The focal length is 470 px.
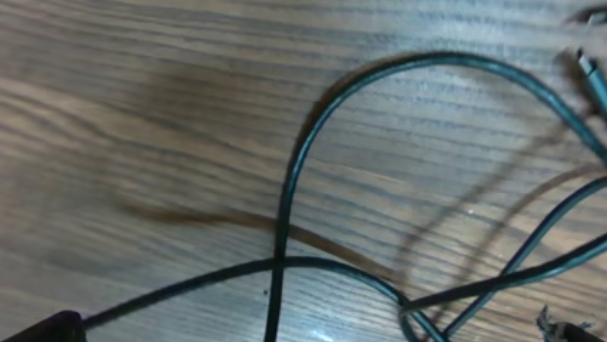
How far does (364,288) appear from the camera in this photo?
0.697 feet

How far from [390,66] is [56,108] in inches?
5.50

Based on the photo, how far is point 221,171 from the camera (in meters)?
0.202

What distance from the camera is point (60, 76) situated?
0.640ft

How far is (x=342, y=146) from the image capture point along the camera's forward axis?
0.196 metres

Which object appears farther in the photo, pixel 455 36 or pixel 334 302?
pixel 334 302

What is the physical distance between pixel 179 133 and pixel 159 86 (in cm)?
2.1

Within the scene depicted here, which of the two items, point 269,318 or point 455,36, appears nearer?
point 455,36

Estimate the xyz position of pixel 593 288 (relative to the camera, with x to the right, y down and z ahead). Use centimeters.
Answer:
(13.3, 5.4, 20.6)

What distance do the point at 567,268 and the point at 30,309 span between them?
0.251m

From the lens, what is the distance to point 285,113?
0.194 meters

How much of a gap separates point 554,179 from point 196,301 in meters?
0.169

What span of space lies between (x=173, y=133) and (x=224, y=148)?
0.022 m

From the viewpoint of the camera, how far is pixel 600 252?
202mm

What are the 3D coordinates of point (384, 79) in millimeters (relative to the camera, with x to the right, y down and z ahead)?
(33, -37, 188)

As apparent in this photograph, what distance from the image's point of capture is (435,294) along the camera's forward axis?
8.32 inches

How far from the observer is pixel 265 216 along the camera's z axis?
0.206 m

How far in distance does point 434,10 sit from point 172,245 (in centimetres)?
15.0

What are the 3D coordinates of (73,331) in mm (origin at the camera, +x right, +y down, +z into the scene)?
(-45, 31, 92)

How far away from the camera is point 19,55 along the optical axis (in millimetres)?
194
